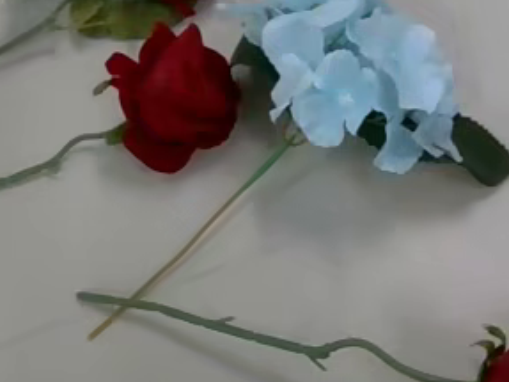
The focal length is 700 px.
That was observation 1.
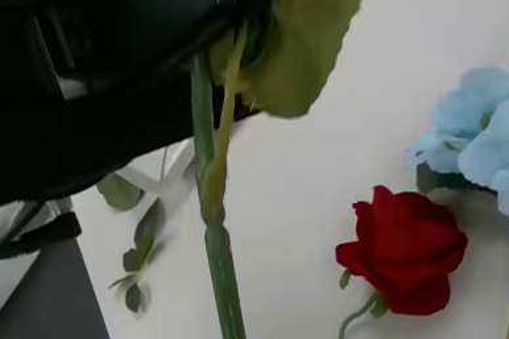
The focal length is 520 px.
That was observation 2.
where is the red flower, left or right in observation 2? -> Right.
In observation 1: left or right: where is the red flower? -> Left.
